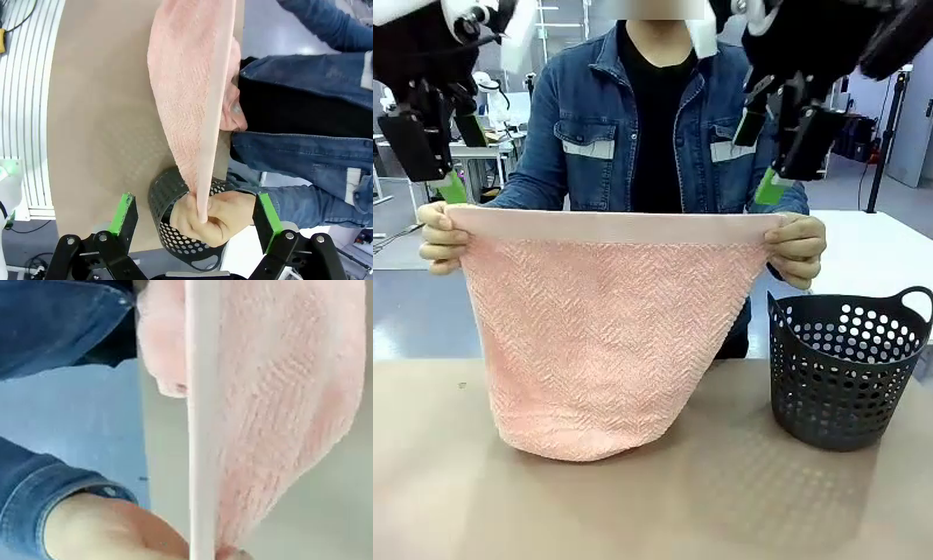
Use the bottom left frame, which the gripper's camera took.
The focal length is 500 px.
Find the depth of the surface at <183, 342>. Report lengths in millimeters. Return JSON. Answer: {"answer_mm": 628}
Please tell me the depth of the surface at <0, 512> as seen from the camera. Report lengths in millimeters. Return JSON. Answer: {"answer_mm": 374}
Measure the straight-line distance from the surface at <162, 289> to the surface at <157, 461>. Report lengths in millimeters. Return JSON. Answer: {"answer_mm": 273}
I want the one farther from the camera, the surface at <33, 476> or the surface at <128, 452>. Return JSON. Answer: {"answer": "surface at <128, 452>"}
Which object lies further away from the lens, the surface at <177, 332> or the surface at <157, 461>? Return JSON. Answer: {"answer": "surface at <157, 461>"}
